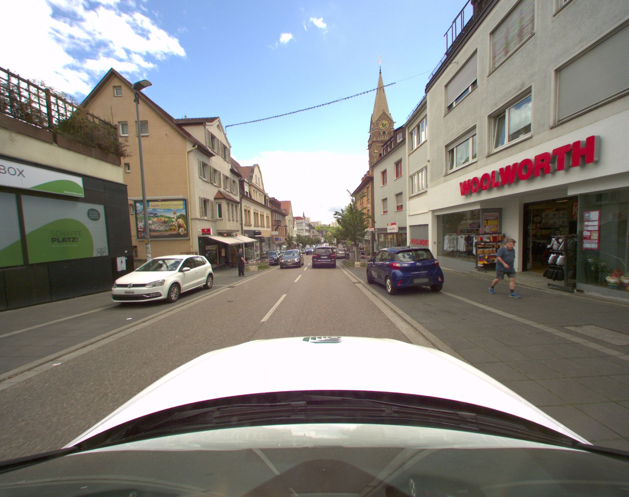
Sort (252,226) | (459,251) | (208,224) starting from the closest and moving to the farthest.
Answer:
1. (459,251)
2. (208,224)
3. (252,226)

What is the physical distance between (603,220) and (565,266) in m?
1.40

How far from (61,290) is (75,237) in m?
1.88

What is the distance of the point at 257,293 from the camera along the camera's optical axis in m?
8.36

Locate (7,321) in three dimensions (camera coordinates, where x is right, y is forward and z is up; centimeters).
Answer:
(-730, 551, -171)

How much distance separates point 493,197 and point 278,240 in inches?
1593

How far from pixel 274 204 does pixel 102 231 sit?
137ft

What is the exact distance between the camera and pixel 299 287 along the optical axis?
30.1 feet

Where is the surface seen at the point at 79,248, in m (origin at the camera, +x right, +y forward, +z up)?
(-8.74, 8.60, -0.06)

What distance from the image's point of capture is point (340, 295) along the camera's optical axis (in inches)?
292

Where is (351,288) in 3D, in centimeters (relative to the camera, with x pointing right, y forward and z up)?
(122, 872, -153)

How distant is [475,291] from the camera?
6915 mm

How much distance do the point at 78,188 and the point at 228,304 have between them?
7268mm

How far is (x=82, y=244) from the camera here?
28.6 ft

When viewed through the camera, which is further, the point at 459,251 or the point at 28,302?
the point at 459,251

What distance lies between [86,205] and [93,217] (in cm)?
50

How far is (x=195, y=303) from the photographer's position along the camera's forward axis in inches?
286

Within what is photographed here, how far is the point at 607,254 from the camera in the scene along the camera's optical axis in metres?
5.97

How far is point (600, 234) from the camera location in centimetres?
607

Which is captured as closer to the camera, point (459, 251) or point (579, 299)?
point (579, 299)

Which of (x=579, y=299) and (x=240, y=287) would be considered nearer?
(x=579, y=299)

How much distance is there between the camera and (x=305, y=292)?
8.06m

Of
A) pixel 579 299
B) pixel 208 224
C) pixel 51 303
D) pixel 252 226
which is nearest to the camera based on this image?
pixel 579 299
